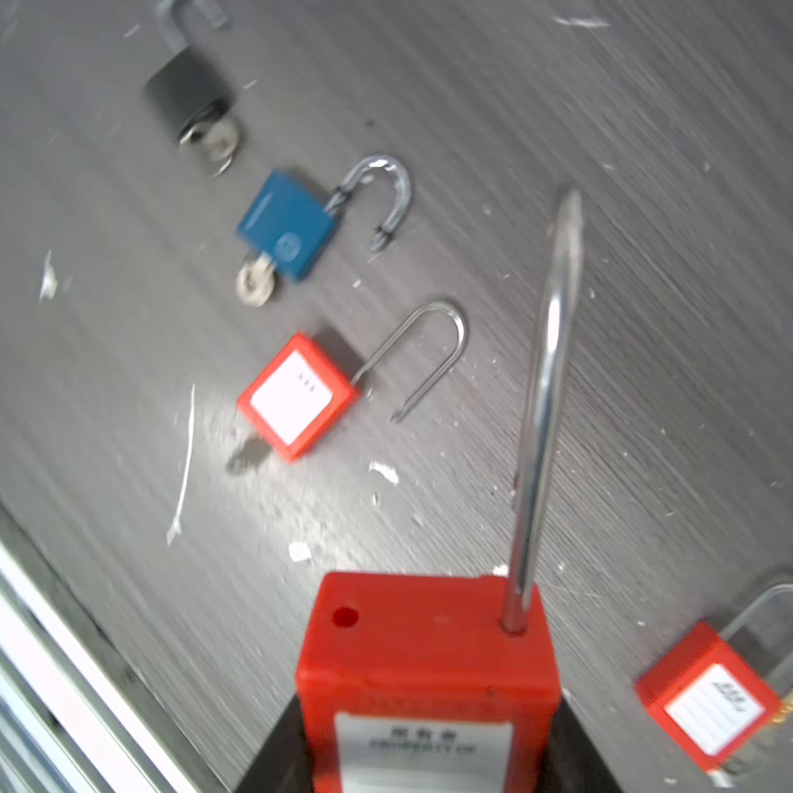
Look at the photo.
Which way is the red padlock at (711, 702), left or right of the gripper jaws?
I'm going with right.

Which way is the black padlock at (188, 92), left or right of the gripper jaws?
I'm going with left.

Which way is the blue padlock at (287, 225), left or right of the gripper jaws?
I'm going with left.

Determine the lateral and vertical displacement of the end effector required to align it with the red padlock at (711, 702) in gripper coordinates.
Move the gripper 12.7 centimeters right and 10.7 centimeters down.

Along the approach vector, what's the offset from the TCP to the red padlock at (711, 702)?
7.3 centimeters along the approach axis.

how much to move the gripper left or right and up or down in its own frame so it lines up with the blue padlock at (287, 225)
It's 6.2 centimeters left and 6.7 centimeters up.

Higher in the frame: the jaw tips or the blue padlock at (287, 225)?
The blue padlock at (287, 225) is higher in the frame.

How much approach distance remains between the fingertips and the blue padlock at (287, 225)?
Around 17.9 centimeters forward.

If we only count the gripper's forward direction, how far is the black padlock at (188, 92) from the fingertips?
The black padlock at (188, 92) is 20.9 centimeters ahead.

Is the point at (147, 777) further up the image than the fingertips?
No.

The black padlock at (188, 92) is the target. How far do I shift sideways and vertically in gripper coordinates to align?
Go 11.0 centimeters left and 11.9 centimeters up.

